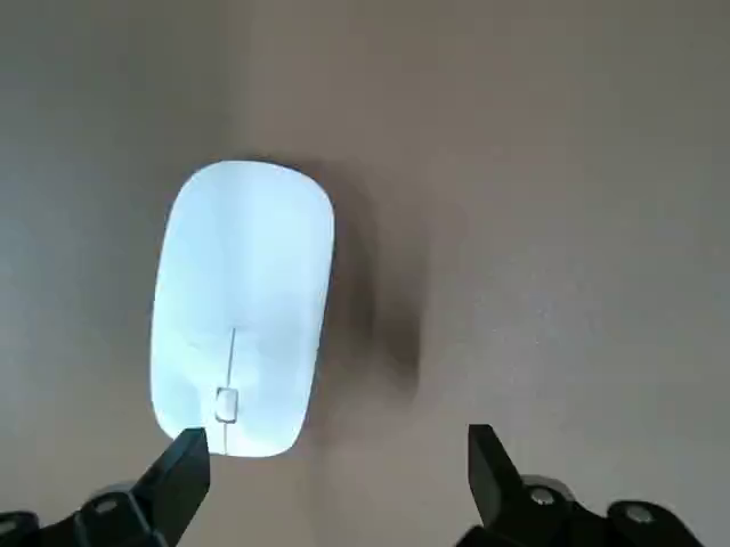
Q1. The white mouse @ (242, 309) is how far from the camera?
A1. 15.1 cm

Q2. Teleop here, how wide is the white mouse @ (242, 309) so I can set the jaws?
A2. 5.8 cm

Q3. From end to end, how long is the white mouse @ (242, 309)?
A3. 10.5 cm

